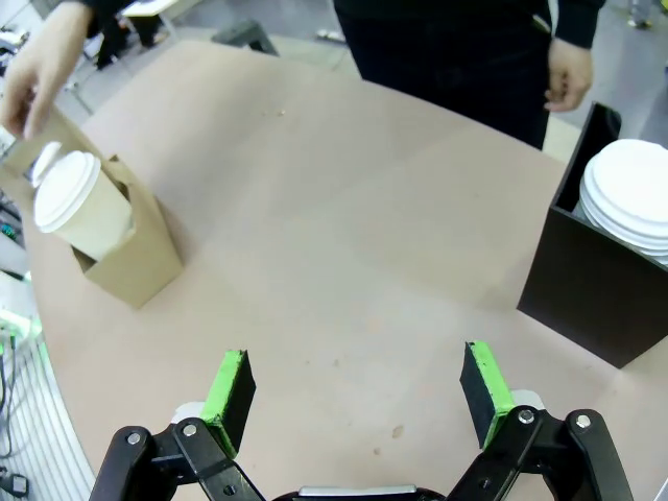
Query: Please report the distance between the lens and the carrier at (x=141, y=262).
a: 38 centimeters
b: 69 centimeters
Result: a
Query: Q: distance between pixel (x=115, y=361) and the carrier at (x=141, y=262)?
a: 6 centimeters
b: 19 centimeters
c: 13 centimeters
d: 9 centimeters
Result: c
Query: Please compute the straight-line distance between pixel (x=88, y=161) and pixel (x=414, y=265).
a: 33 centimeters
b: 20 centimeters
c: 57 centimeters
Result: a
Query: Say how far pixel (x=439, y=76) is from pixel (x=138, y=439).
a: 120 centimeters
b: 264 centimeters
c: 55 centimeters
d: 581 centimeters
Result: c
Query: For this image, is the camera closer to pixel (x=439, y=76) or not, when compared with pixel (x=642, y=200)?
a: Yes
b: No
Result: b
Query: Can you tell how far pixel (x=138, y=439) is from the camera?
a: 13 centimeters
b: 8 centimeters
c: 19 centimeters
d: 28 centimeters
Result: b
Query: camera to pixel (x=115, y=361) longer than camera to pixel (x=88, y=161)?
a: No
b: Yes
Result: b
Query: How far does the camera sit from pixel (x=268, y=212)?
a: 43 centimeters
b: 26 centimeters
c: 69 centimeters
Result: a
